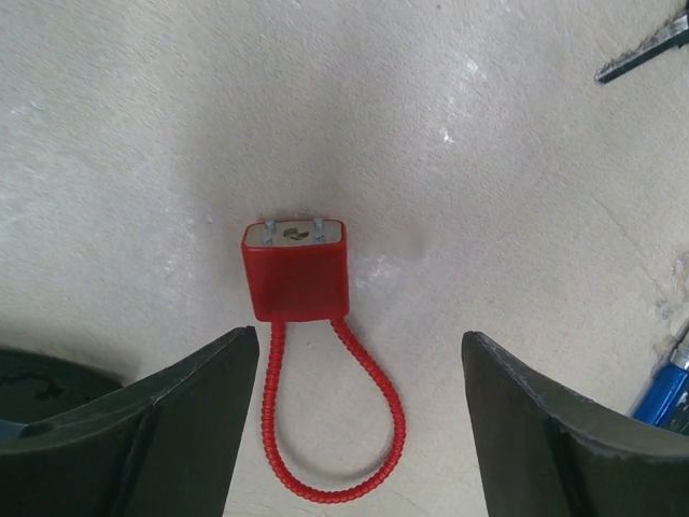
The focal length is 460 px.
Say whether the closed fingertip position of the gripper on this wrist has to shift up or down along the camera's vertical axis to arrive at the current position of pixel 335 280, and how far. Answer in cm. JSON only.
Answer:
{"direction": "up", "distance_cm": 1.8}

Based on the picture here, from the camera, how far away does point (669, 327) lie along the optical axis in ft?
0.678

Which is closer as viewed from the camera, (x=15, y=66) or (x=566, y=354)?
(x=15, y=66)

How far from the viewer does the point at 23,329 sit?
0.171 m

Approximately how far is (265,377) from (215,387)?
0.273ft

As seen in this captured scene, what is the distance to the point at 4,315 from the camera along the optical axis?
0.552 ft

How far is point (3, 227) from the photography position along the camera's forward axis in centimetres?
15.6

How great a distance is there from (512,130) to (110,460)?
0.491 ft

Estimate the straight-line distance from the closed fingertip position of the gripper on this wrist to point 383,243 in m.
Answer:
0.040

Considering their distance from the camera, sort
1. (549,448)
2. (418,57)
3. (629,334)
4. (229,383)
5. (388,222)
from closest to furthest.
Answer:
(549,448)
(229,383)
(418,57)
(388,222)
(629,334)

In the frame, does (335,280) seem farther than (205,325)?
No

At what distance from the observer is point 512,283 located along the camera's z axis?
18.6 centimetres

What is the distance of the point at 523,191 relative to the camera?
169mm

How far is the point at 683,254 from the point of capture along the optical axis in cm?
19.0

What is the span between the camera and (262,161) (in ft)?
0.509

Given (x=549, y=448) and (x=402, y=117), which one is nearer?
(x=549, y=448)

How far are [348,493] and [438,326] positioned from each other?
97 millimetres

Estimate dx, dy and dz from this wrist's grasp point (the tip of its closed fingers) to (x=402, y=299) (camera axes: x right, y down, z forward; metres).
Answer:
(0.019, -0.009, 0.035)

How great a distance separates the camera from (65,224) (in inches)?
6.20

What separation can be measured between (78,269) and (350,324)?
0.321 feet

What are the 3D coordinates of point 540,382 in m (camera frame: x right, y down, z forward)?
(0.042, 0.026, 0.095)

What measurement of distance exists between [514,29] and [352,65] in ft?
0.176

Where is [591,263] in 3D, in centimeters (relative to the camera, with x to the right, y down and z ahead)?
(10.4, 0.2, 18.6)

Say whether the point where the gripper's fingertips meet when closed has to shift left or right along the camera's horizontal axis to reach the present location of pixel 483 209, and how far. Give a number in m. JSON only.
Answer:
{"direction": "right", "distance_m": 0.048}

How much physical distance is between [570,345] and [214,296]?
156 millimetres

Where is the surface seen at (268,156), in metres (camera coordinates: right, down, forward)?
(-0.025, -0.033, 0.155)

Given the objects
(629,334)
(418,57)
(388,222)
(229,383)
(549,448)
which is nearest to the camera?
(549,448)
